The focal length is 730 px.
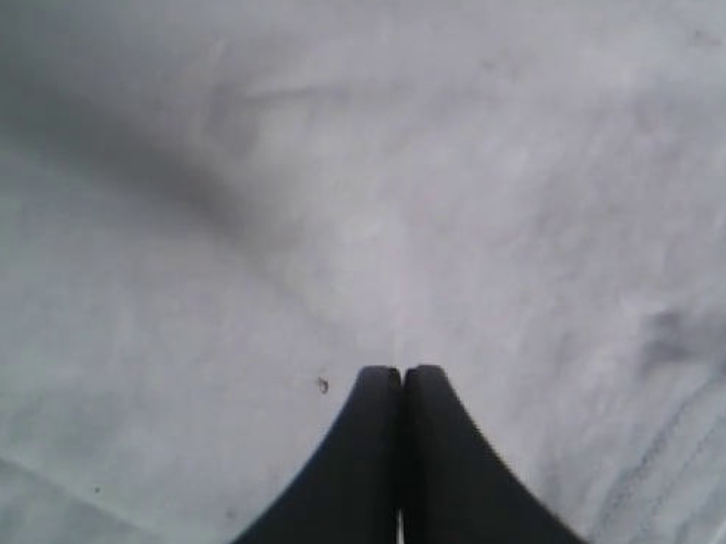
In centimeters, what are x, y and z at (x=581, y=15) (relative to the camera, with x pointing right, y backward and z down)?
(4.4, -14.2, -5.2)

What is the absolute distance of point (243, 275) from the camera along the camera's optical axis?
0.17m

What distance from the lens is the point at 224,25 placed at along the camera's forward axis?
156 millimetres

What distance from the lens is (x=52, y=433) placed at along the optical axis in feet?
0.64

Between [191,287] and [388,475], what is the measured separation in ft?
0.33

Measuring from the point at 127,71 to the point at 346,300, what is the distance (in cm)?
7.1

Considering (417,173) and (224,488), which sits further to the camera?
(224,488)

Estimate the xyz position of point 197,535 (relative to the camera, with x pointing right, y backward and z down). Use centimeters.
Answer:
(-4.2, -19.6, 6.7)

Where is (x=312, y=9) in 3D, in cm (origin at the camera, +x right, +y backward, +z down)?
(-1.1, -15.1, -5.5)

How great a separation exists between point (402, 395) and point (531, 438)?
0.256 ft

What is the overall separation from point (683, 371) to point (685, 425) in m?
0.01

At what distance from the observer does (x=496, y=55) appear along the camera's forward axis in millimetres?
148

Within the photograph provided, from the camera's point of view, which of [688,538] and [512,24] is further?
[688,538]

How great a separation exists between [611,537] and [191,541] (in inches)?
4.14

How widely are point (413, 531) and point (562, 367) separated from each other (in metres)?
0.08

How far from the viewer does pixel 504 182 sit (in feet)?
0.51

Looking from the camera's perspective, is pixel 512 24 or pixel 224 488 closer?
pixel 512 24

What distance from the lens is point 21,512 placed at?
0.20m

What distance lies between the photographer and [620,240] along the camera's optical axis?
155mm

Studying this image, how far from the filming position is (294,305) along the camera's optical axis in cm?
17.3

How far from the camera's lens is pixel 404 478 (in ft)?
0.34
